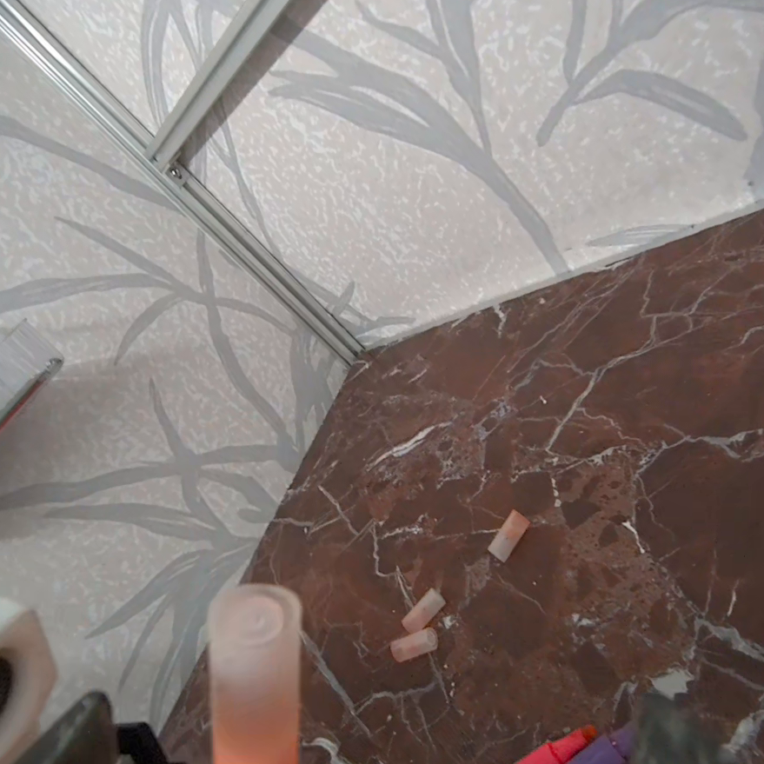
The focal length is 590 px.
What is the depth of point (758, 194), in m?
0.52
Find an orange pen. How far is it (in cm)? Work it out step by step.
Position in the image: (256, 613)
Opposite edges: (213, 742), (298, 742)
Span in the image = 298 - 213 = 85 px
Real span: about 1.5 cm
Depth = focal length * real span / span in the image = 590 * 1.5 / 85 = 10.4 cm
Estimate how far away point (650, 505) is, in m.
0.39
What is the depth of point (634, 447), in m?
0.43
